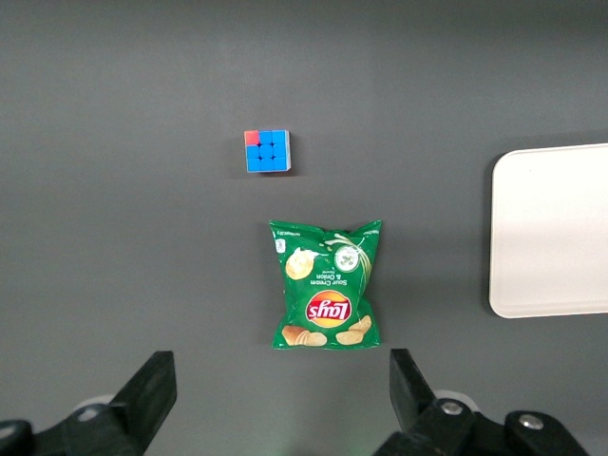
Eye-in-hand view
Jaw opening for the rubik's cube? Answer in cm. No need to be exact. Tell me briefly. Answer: Looks like 6 centimeters.
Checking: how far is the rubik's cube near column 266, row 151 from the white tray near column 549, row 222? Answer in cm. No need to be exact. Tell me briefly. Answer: The distance is about 44 centimeters.
